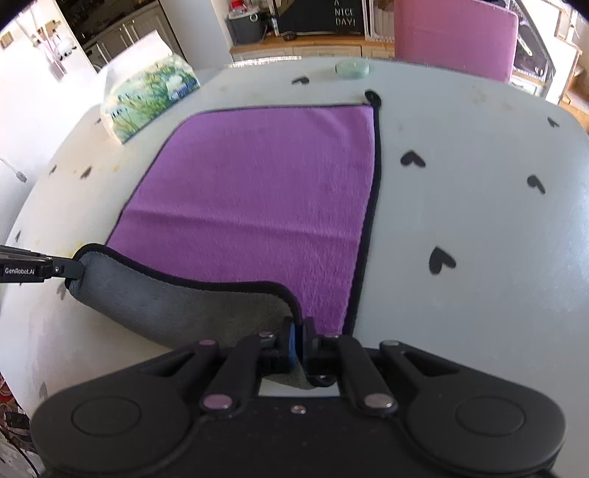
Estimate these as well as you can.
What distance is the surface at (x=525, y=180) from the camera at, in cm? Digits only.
21.9
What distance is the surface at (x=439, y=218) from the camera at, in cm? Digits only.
21.9
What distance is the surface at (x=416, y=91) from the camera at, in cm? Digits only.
30.4
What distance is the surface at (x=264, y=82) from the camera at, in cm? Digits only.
36.4
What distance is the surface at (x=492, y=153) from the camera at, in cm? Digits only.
24.1
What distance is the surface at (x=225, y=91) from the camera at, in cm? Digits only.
37.4
